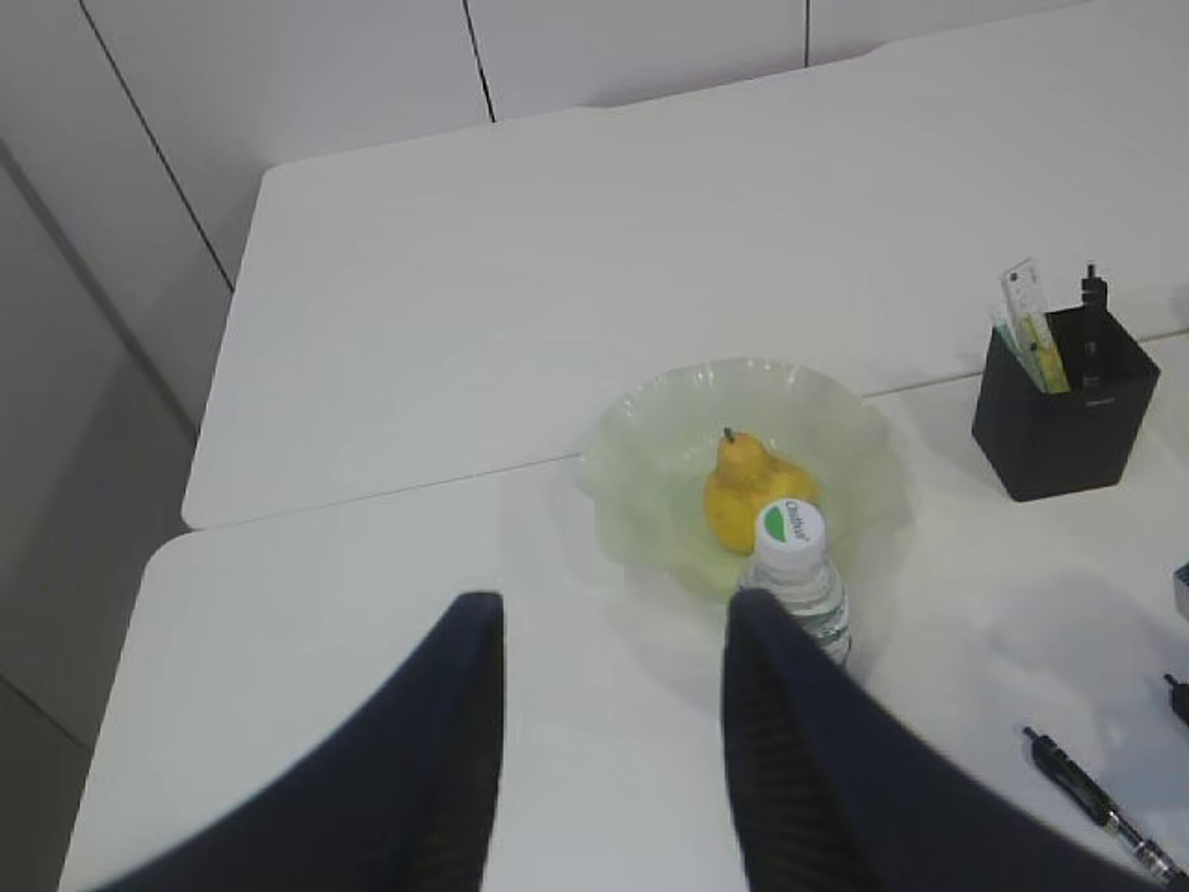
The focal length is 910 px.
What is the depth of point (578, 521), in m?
0.67
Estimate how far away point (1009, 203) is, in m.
0.88
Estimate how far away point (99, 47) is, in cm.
103.2
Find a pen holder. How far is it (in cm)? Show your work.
Position in the image: (1050, 445)
Endpoints: (1047, 497), (1083, 307)
Size in the image = √((1083 − 1047)² + (497 − 307)²) = 193 px
Actual size ≈ 12.8 cm
Depth = focal length × actual size / size in the image = 910 × 12.8 / 193 = 60.4 cm
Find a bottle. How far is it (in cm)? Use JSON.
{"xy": [790, 565], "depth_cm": 41.7}
